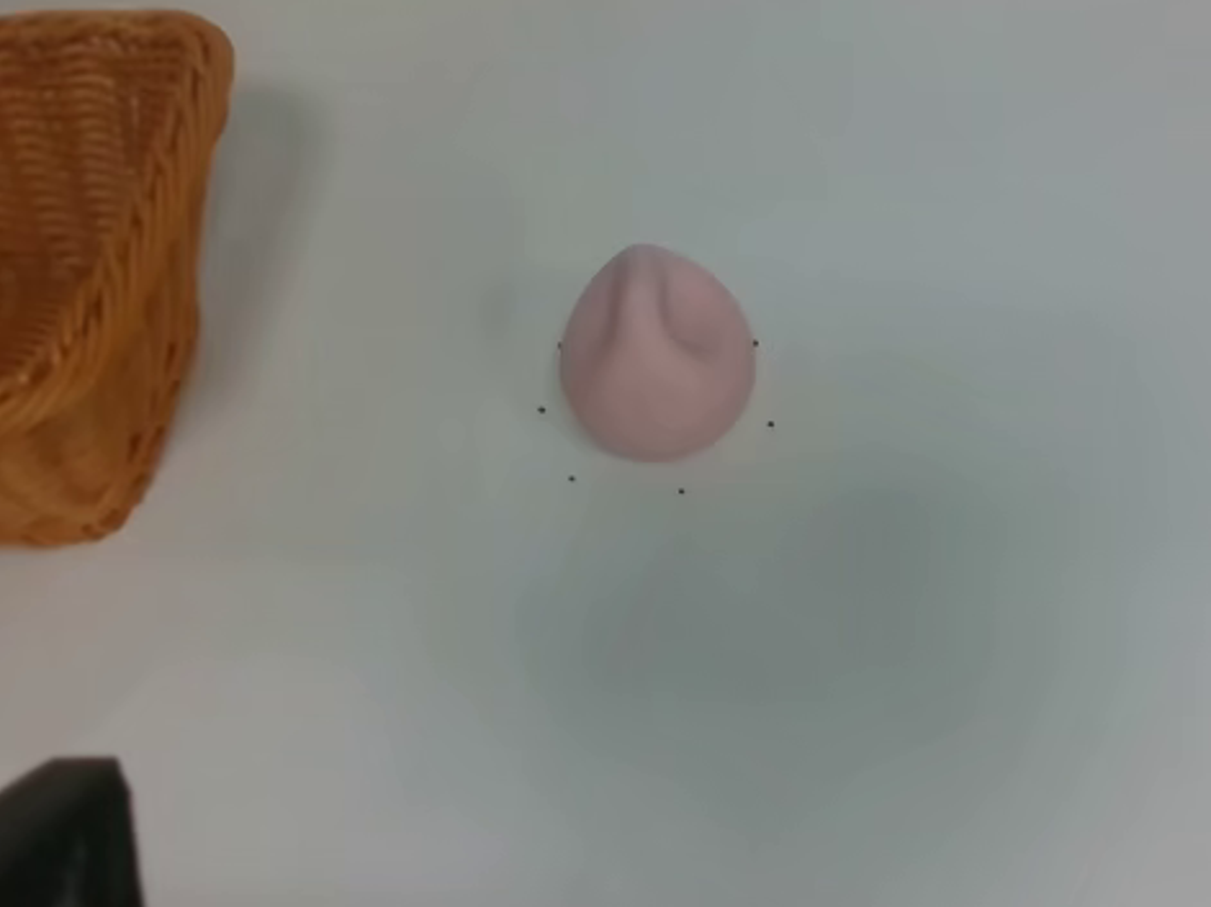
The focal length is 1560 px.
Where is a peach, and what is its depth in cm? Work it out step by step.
Location: (654, 353)
Opposite edges: (606, 451), (709, 270)
Size in pixels = sqrt((709 - 606)**2 + (451 - 270)**2) = 208 px
True size ~ 6.6 cm
Depth = focal length * true size / size in pixels = 1560 * 6.6 / 208 = 49.5 cm
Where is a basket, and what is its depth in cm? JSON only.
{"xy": [19, 271], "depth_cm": 56.9}
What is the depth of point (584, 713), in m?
0.436
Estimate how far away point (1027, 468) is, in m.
0.488
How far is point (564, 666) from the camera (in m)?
0.446
